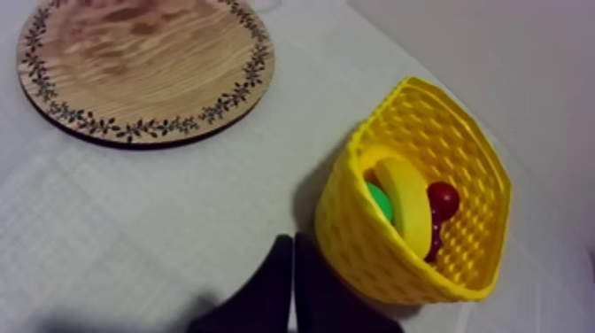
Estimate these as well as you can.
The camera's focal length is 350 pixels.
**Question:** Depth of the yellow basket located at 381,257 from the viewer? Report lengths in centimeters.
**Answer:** 23.7 centimeters

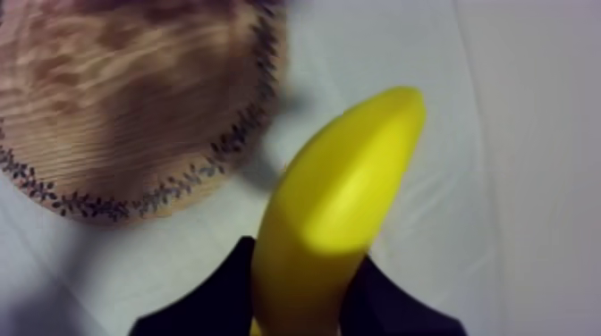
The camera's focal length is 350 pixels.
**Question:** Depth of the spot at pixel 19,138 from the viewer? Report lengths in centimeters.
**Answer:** 22.5 centimeters

